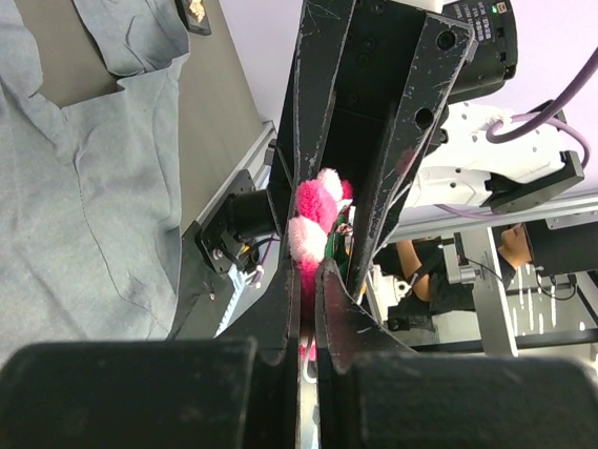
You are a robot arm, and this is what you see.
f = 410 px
Between the spot at (x=285, y=14) and the spot at (x=389, y=75), the one that comes first in depth is the spot at (x=389, y=75).
Relative to the camera, the spot at (x=372, y=306) sits at a depth of 149 centimeters.
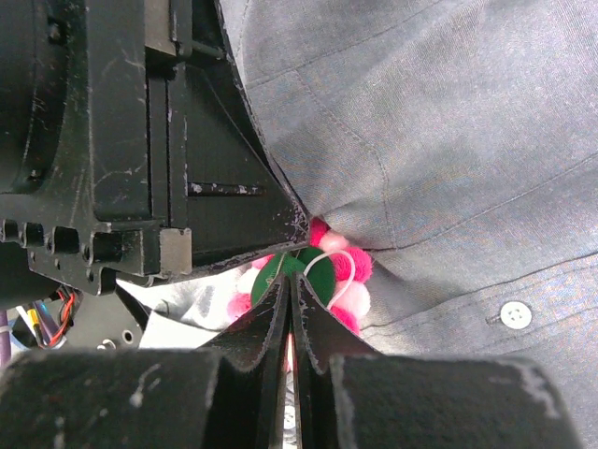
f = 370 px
Between the spot at (x=110, y=175) and the spot at (x=14, y=299), the one that comes first in depth is the spot at (x=110, y=175).
Relative to the camera, the spot at (x=240, y=65) sits at a depth of 18 centimeters.
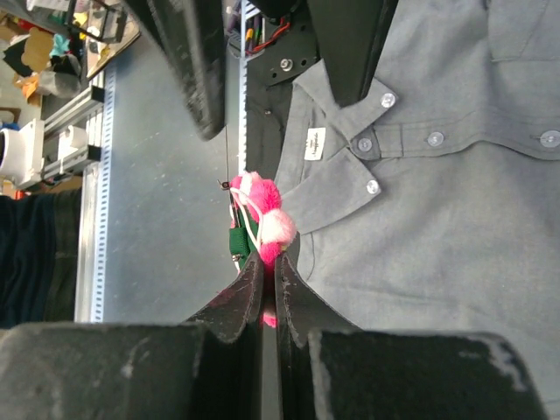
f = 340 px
Between the spot at (x=421, y=17) and the spot at (x=269, y=16), the one that comes first in depth is the spot at (x=421, y=17).
Relative to the camera, the spot at (x=481, y=146) sits at a depth of 24 centimeters.
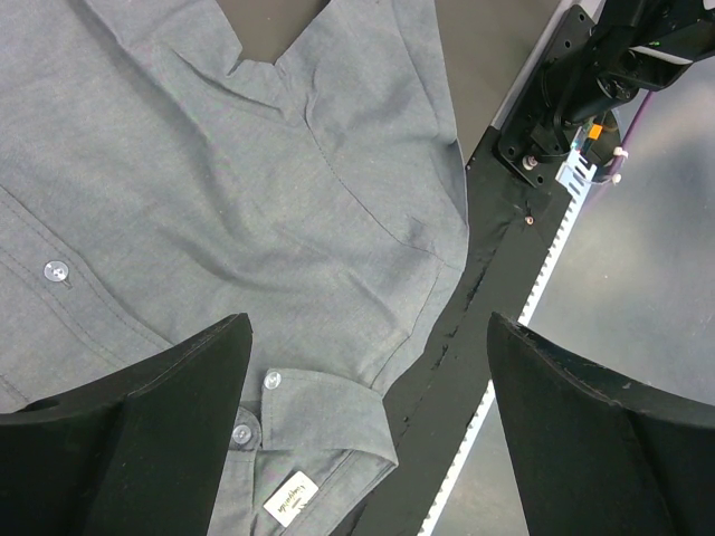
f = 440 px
Between the spot at (x=568, y=433) and the spot at (x=494, y=419), the one that comes first in depth is the spot at (x=568, y=433).
Relative to the camera, the spot at (x=379, y=491) sits at a depth of 32 centimeters.
